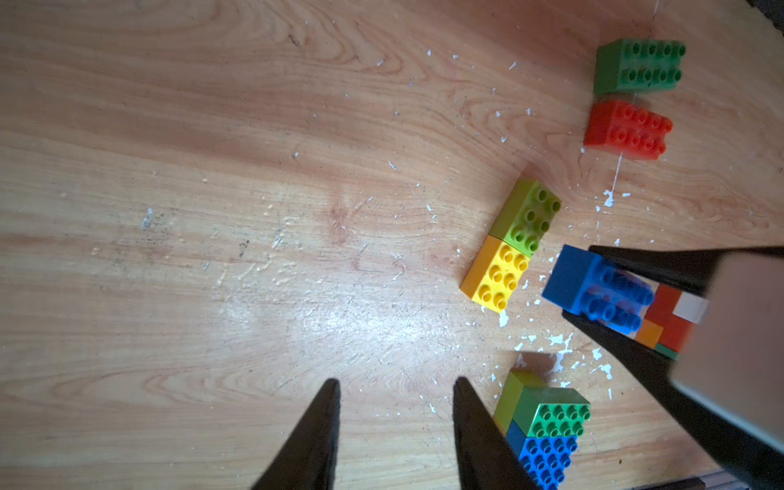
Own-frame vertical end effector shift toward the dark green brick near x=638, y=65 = up
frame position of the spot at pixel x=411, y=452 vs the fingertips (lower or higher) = lower
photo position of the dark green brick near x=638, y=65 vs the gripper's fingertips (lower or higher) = higher
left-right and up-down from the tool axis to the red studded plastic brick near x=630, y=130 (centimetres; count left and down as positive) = -18.5, -6.2
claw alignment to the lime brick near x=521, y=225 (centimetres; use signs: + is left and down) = -9.4, -0.3
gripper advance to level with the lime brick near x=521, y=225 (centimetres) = 12.5
